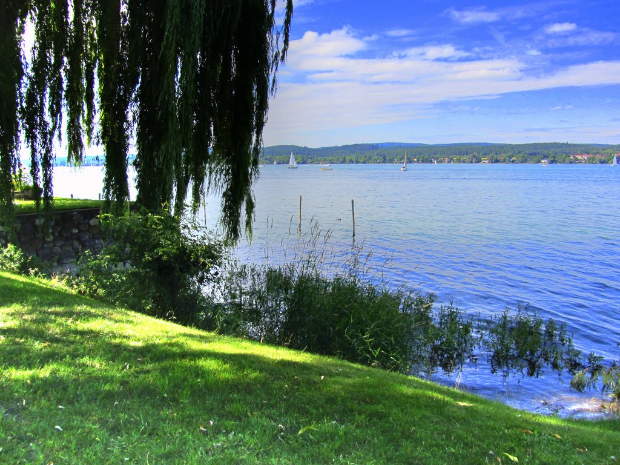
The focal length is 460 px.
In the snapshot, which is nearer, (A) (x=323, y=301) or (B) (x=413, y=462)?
(B) (x=413, y=462)

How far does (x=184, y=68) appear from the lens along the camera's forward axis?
5961 mm

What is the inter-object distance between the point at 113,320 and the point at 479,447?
13.8ft

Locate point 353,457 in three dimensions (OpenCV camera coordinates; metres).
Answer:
(0.28, 1.44, 2.95)

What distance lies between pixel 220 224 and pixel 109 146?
196 centimetres

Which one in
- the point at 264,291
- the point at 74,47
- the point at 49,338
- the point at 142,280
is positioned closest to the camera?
the point at 49,338

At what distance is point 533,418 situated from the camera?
14.8 feet

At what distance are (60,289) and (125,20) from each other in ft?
13.3

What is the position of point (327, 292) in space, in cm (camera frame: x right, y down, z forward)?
(32, 108, 829)

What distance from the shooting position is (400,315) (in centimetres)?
846

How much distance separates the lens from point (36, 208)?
6.56m

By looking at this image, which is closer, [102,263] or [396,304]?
[102,263]

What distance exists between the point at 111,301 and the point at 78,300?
0.94m

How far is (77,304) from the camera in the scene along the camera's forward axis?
6.02 metres

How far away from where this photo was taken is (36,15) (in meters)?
5.78

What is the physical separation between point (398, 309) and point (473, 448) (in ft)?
17.6

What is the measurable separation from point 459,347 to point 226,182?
5883mm

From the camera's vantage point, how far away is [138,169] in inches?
265

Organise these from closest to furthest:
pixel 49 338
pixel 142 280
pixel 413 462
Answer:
pixel 413 462 → pixel 49 338 → pixel 142 280

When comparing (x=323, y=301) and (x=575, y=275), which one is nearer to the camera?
(x=323, y=301)

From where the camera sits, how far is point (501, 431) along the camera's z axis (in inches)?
144

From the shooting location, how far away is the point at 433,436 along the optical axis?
3.37 metres

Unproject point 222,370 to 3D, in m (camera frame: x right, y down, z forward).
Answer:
(-0.79, 1.24, 4.13)
